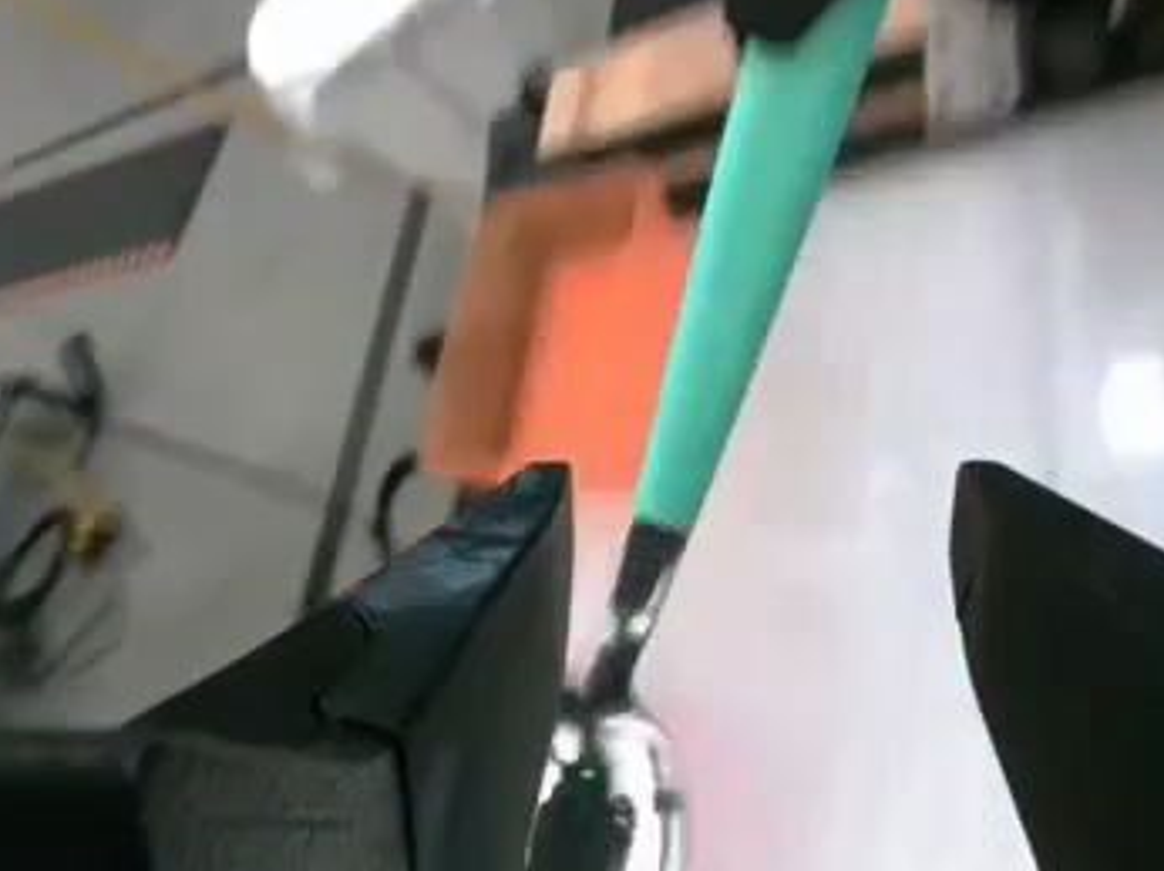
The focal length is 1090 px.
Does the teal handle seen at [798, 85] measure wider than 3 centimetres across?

no

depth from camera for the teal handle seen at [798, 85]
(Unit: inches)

approximately 6 inches

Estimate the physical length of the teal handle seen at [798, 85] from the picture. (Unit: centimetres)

approximately 8 centimetres

